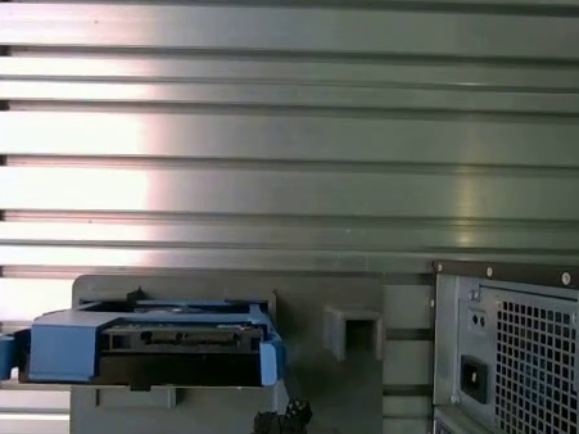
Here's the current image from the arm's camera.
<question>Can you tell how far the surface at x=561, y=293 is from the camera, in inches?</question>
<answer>9.5 inches.</answer>
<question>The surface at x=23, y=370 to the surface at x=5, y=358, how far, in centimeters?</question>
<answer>1.2 centimeters.</answer>
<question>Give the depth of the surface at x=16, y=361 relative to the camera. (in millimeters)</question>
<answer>191 millimeters.</answer>
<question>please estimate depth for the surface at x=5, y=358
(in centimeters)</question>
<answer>18.6 centimeters.</answer>
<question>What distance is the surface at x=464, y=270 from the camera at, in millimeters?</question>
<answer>317 millimeters.</answer>
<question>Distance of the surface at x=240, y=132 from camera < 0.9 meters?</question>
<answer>Yes.</answer>
